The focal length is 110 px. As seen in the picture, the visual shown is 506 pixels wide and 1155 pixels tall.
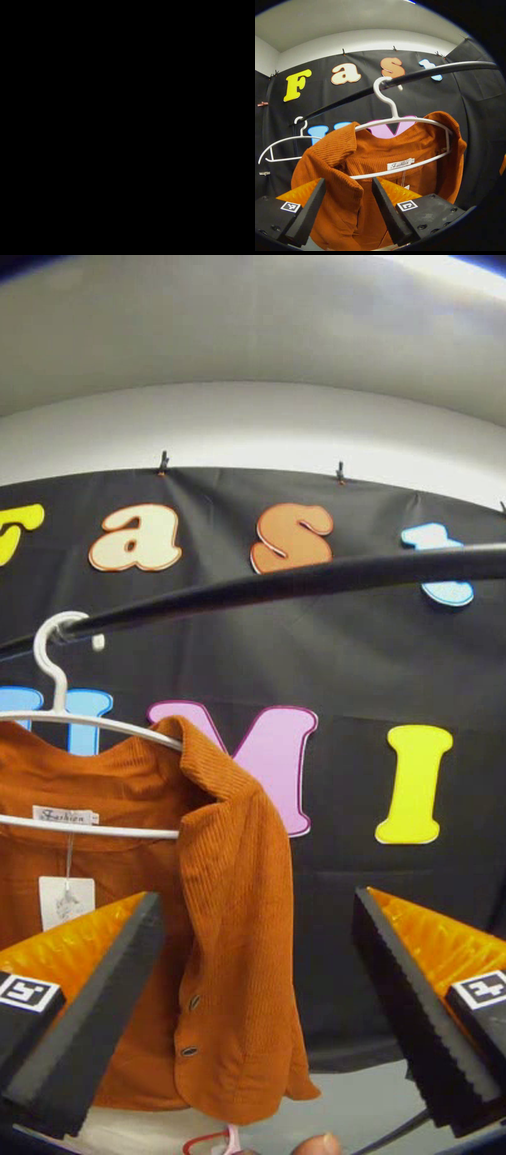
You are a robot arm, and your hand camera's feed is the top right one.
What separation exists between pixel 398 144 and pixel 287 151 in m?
0.875

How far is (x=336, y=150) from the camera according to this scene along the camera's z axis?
133 millimetres

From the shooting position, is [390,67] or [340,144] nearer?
[340,144]

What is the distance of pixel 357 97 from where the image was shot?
0.794 feet

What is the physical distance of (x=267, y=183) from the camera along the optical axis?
43.6cm

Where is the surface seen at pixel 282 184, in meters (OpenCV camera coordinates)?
(-0.809, 0.616, 0.556)

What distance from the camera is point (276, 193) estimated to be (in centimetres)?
47.9

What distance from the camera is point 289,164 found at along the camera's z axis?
0.608 metres

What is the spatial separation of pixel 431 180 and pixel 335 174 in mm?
253

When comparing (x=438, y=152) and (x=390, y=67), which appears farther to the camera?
(x=390, y=67)

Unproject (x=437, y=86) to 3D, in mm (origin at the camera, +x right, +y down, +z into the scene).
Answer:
(550, -388, 866)

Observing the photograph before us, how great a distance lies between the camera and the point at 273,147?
1.980ft

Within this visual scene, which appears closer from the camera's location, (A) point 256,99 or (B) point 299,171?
(B) point 299,171

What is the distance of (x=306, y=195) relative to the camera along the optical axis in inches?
2.74

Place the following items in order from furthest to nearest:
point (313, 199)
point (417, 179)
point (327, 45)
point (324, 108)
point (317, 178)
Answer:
point (327, 45) > point (324, 108) > point (417, 179) > point (317, 178) > point (313, 199)

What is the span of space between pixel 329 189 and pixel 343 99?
22.5cm

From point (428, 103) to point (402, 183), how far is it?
767mm

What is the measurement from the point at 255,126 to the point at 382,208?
1.108 m

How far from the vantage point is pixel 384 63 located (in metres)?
0.873

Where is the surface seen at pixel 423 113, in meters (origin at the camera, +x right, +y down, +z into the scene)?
(0.327, -0.097, 0.795)

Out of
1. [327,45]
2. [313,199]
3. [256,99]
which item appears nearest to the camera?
[313,199]

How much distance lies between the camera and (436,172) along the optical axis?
245 mm
